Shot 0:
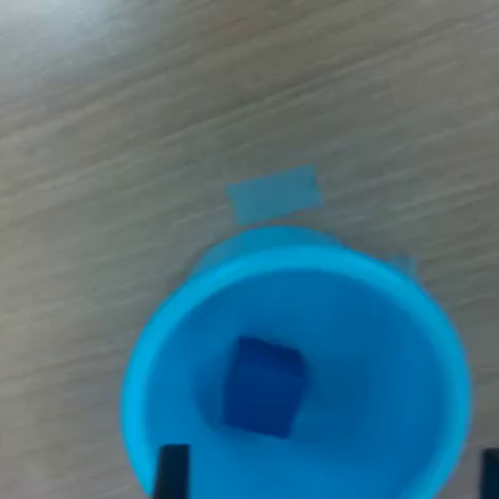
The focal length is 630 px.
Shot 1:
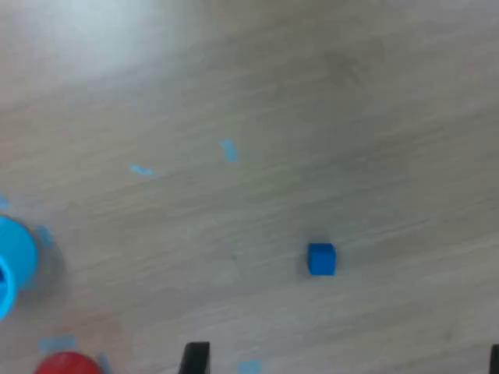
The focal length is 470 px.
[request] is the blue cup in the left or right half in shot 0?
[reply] Right
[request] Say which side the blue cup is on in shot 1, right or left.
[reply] Left
